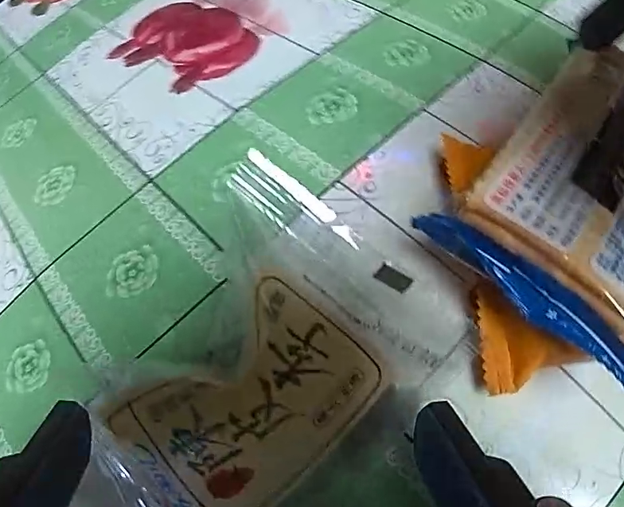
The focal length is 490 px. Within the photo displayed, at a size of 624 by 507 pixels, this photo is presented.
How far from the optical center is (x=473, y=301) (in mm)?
141

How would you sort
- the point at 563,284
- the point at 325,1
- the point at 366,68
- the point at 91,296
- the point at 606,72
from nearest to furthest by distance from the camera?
1. the point at 563,284
2. the point at 606,72
3. the point at 91,296
4. the point at 366,68
5. the point at 325,1

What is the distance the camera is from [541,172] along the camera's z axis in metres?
0.114

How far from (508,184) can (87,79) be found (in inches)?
8.37

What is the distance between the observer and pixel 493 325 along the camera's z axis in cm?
12.4

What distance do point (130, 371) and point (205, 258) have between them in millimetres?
45

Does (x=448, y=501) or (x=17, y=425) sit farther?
(x=17, y=425)

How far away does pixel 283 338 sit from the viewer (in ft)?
0.471

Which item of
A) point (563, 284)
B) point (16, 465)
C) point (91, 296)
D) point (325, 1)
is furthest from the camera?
point (325, 1)

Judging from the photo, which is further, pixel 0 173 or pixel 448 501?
pixel 0 173

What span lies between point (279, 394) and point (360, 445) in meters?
0.027

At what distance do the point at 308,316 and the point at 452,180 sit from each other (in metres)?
0.067

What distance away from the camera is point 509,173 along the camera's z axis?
11.5 centimetres

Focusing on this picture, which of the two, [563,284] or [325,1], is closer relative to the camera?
[563,284]

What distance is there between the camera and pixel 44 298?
0.162m

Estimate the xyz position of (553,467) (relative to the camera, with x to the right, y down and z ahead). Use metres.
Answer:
(0.069, 0.057, 0.115)

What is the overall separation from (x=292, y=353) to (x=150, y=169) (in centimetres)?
9.7

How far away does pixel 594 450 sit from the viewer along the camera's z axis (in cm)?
11.4

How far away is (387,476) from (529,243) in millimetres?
70

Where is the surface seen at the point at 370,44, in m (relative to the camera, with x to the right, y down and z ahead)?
(0.028, -0.094, 0.207)

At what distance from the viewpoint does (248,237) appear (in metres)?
0.163

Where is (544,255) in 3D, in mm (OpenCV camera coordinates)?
(54, 0, 105)

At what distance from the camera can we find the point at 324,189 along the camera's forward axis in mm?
169
